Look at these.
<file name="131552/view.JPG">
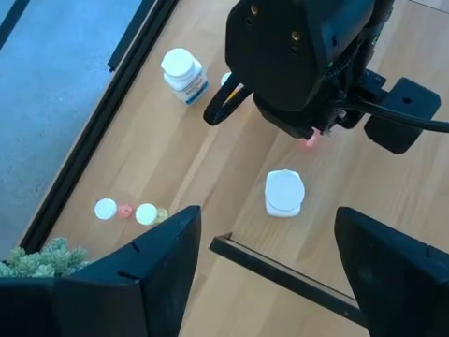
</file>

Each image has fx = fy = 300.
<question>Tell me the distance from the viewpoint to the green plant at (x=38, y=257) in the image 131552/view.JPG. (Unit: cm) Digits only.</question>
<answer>35.1</answer>
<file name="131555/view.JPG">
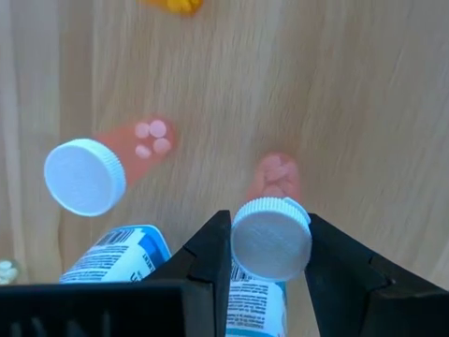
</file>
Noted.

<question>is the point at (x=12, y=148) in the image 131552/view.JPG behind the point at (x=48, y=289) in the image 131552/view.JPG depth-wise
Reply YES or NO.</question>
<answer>YES.</answer>
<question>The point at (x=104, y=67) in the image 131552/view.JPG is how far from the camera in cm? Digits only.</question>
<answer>144.1</answer>
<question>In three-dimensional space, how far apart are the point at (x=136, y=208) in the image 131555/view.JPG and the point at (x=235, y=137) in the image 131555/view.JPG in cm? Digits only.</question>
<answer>7.4</answer>
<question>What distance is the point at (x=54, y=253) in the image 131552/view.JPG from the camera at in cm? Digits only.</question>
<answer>34.5</answer>
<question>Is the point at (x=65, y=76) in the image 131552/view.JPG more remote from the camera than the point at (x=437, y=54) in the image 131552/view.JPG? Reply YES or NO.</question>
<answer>YES.</answer>
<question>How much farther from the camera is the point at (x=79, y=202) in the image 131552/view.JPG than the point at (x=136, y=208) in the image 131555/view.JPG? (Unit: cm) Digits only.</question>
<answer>28.7</answer>
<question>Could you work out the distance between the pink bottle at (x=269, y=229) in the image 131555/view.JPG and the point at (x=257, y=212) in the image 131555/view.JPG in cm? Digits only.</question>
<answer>0.7</answer>
